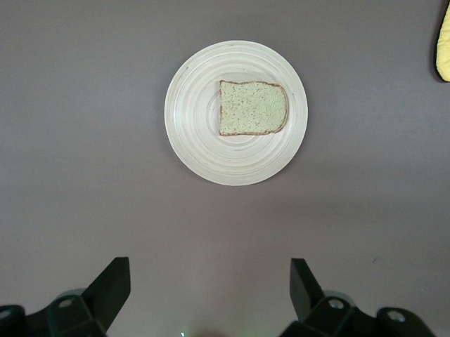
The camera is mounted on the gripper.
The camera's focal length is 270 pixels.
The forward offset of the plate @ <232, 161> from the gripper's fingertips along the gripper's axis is 17.5 inches.
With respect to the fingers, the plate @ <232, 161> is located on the right.
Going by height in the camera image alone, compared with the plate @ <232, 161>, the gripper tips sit lower.
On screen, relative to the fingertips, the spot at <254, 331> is lower.
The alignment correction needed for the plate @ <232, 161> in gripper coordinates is 0.8 inches to the right and 1.8 inches up.
